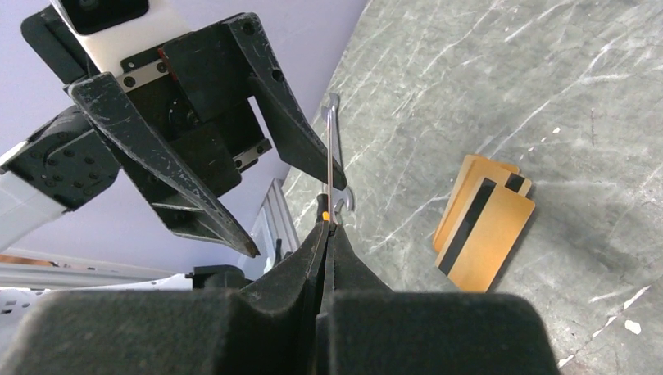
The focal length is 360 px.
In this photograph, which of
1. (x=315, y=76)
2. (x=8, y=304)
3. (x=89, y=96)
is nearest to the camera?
(x=89, y=96)

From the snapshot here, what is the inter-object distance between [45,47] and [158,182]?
13.3cm

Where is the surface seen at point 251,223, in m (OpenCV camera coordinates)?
(-0.173, 0.079, 0.774)

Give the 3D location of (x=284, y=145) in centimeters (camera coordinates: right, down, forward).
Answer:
(-3.1, -2.8, 24.1)

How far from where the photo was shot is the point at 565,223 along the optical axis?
22.3cm

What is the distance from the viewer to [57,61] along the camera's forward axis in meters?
0.252

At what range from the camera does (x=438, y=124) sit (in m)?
0.347

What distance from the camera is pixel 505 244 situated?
0.250 meters

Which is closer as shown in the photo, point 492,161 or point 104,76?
point 104,76

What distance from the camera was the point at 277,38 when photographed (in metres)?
0.572

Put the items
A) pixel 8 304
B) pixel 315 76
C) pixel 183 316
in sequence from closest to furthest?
pixel 183 316 → pixel 8 304 → pixel 315 76

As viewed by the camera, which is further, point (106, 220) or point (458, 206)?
point (106, 220)

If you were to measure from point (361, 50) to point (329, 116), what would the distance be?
0.359 ft

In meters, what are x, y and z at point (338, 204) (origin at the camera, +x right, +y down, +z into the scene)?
(0.009, 0.022, 0.472)

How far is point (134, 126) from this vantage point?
0.620ft

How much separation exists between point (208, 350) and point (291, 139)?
8.08 inches

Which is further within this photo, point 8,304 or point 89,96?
point 8,304

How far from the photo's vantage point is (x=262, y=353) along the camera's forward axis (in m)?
0.045

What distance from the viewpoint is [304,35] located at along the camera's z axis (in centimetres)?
58.0

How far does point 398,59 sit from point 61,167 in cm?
35.8

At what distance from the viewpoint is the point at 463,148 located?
0.312m

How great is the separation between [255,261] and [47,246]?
0.372 m

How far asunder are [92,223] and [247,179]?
0.288 meters
